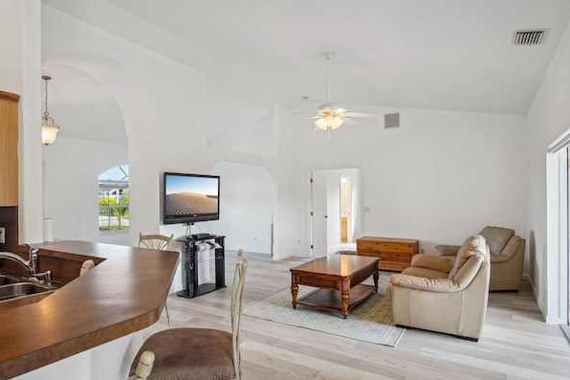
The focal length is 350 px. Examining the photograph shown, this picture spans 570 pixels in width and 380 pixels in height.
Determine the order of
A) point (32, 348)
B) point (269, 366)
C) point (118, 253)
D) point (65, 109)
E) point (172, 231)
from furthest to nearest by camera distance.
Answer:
point (65, 109) → point (172, 231) → point (269, 366) → point (118, 253) → point (32, 348)

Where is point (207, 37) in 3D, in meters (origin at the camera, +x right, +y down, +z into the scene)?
(-0.92, -1.79, 4.17)

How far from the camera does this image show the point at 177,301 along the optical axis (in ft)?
15.6

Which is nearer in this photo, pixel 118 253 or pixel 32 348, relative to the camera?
pixel 32 348

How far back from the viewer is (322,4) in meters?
2.91

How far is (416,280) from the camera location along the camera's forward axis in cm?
354

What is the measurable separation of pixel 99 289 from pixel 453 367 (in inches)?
109

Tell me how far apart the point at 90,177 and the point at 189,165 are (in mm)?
3529

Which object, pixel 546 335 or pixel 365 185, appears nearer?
pixel 546 335

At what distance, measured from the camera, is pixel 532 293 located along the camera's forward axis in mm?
4963

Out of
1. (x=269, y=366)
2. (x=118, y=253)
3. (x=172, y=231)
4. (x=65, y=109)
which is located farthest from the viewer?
(x=65, y=109)

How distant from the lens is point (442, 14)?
9.05 feet

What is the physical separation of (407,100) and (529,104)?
5.68ft

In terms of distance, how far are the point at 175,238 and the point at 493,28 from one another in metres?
4.51

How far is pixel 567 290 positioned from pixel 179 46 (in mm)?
5309

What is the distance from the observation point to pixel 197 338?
1910 mm

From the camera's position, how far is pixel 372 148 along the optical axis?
7219mm

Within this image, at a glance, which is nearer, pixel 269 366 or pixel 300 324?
pixel 269 366

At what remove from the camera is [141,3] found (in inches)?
134

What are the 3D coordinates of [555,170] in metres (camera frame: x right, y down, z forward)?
(2.95, -0.21, 3.86)

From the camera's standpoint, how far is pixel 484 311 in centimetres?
333

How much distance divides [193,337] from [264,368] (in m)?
1.25

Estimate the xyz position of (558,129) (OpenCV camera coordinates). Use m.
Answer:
(2.56, -0.57, 3.33)
